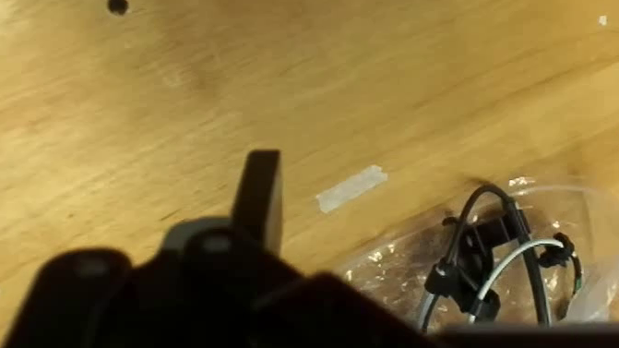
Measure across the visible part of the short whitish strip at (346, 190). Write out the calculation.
Real size ≈ 4.2 cm
Edge pixels: (319, 206), (383, 171)
Size in the image = √((383 − 319)² + (206 − 171)²) = 73 px
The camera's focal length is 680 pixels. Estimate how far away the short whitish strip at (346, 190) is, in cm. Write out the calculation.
Depth = focal length × real size ÷ size in the image = 680 × 4.2 ÷ 73 = 39.1 cm
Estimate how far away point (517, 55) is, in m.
0.390
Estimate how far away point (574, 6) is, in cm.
39.0
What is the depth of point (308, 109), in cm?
36.9
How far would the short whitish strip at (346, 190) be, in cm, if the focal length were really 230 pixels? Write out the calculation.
Depth = focal length × real size ÷ size in the image = 230 × 4.2 ÷ 73 = 13.2 cm
